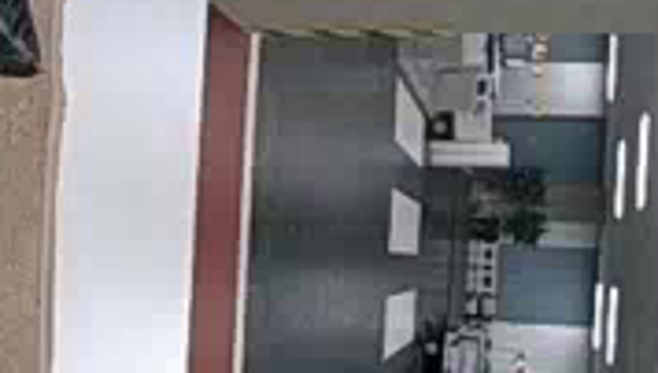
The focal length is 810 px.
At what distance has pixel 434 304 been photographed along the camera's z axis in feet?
33.081

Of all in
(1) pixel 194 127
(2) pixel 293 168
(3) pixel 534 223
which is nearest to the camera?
(1) pixel 194 127

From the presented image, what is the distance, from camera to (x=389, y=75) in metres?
6.444

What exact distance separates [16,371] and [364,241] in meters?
5.276

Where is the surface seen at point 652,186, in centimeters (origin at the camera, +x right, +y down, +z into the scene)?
(382.6, 0.5, 939.5)

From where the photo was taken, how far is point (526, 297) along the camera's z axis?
42.321 feet

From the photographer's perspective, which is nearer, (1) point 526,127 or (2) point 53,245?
(2) point 53,245

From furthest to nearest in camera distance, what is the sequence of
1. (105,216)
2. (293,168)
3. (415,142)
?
(415,142)
(293,168)
(105,216)

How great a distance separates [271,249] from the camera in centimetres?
362.2

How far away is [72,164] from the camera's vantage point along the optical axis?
1.609 feet

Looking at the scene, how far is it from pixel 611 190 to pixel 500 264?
2.113 m

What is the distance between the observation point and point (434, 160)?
9.419m

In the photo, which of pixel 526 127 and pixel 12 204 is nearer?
pixel 12 204

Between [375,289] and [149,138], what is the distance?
567.7 cm

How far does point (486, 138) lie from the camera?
30.739 ft

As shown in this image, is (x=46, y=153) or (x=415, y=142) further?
(x=415, y=142)

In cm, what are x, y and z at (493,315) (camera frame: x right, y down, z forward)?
(271.7, 214.2, 1303.5)

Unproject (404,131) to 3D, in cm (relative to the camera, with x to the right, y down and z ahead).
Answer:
(69.9, -49.5, 743.5)

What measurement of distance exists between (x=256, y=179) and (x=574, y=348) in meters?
10.497

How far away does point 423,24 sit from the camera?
2.862 m

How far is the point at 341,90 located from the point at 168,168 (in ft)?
14.207

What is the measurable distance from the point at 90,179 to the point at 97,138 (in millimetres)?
27

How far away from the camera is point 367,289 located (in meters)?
5.945
